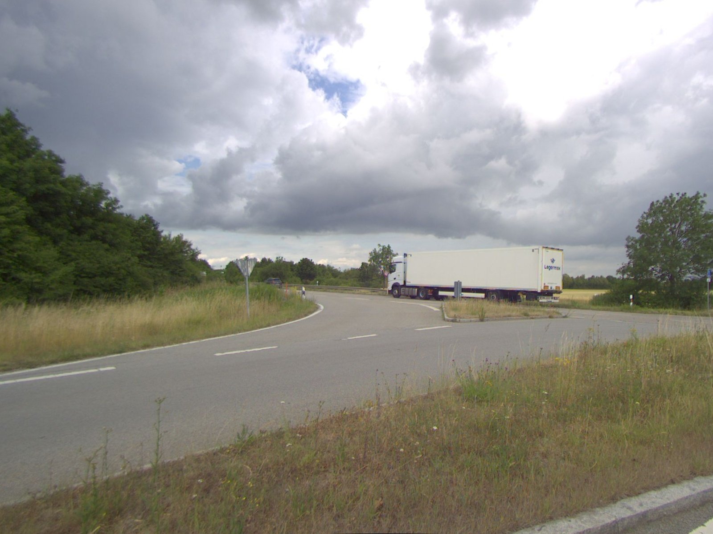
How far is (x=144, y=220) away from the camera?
3517 centimetres

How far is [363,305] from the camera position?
2207cm

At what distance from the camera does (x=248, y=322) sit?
1450cm

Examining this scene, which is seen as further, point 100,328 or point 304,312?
point 304,312

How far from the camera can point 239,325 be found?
14.0 meters

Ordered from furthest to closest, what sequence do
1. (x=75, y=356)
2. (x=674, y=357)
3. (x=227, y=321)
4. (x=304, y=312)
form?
(x=304, y=312), (x=227, y=321), (x=75, y=356), (x=674, y=357)

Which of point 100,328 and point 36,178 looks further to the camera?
point 36,178

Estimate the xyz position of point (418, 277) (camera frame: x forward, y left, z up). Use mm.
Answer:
(37485, -5407, -850)

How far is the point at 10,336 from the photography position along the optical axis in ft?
35.1

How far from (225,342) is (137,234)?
28.3 metres

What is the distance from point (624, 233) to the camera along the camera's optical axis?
117 feet

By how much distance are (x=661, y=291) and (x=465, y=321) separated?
89.6 feet

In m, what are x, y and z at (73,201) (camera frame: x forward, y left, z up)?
(26.54, 16.19, 3.59)

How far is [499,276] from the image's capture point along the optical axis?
1200 inches

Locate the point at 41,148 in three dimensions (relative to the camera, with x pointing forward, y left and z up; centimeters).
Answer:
(2467, 1668, 607)

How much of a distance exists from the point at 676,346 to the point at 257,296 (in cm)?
1876

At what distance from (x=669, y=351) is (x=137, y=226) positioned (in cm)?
3507

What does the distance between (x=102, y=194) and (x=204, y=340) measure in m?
22.2

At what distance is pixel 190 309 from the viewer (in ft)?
58.5

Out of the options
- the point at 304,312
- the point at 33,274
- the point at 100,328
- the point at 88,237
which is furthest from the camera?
the point at 88,237

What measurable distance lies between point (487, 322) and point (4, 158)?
2261 cm

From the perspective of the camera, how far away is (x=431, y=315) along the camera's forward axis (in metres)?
16.3

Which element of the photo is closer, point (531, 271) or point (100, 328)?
point (100, 328)
